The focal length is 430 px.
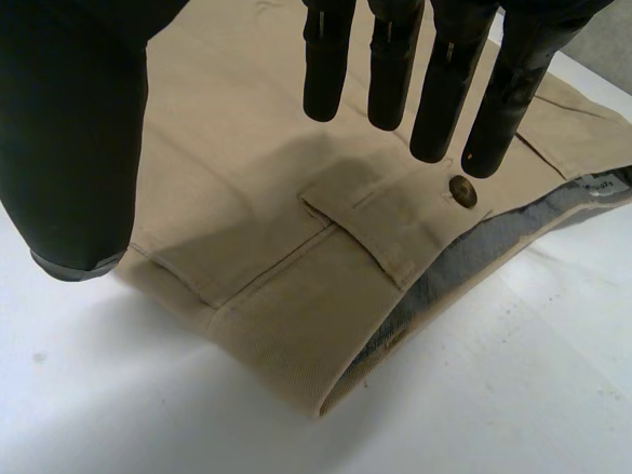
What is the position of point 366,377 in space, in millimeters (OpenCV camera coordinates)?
(17, 48, 145)

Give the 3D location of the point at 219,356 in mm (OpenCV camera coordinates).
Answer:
(-31, 38, 135)

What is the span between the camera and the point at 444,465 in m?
0.134

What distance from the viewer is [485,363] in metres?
0.167

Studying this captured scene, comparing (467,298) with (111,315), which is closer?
(111,315)

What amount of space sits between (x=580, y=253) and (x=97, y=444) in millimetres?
253

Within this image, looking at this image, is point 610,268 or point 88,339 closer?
point 88,339

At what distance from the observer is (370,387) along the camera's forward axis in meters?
0.144

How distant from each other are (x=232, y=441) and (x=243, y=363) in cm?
2.3

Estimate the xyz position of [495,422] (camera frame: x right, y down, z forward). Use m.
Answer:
(0.064, 0.066, 0.150)

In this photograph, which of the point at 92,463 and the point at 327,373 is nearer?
the point at 92,463

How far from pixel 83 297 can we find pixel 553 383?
0.179 m

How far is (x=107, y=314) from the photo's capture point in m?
0.134

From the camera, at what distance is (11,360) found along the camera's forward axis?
0.118 m

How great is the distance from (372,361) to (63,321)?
0.329ft

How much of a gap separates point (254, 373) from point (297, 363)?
14 mm

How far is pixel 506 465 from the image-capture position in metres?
0.140

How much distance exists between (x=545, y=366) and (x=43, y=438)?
0.588 feet

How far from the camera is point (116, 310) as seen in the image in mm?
135

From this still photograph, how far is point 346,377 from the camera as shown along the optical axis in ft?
0.467

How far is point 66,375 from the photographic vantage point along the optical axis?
0.392ft

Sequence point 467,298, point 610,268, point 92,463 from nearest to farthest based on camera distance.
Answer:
point 92,463 → point 467,298 → point 610,268

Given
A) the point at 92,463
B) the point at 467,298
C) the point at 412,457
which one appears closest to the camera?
the point at 92,463
